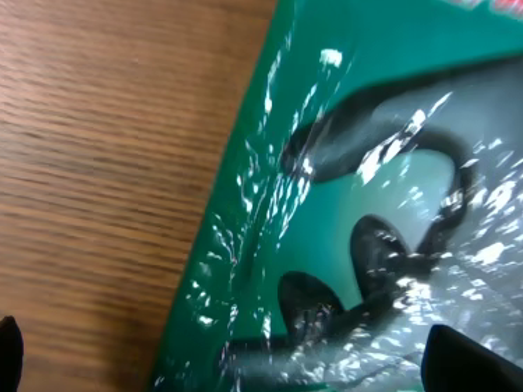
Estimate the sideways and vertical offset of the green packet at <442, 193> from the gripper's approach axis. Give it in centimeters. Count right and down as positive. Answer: [+5.4, -2.2]
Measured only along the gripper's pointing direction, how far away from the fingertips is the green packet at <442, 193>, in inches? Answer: 1.1
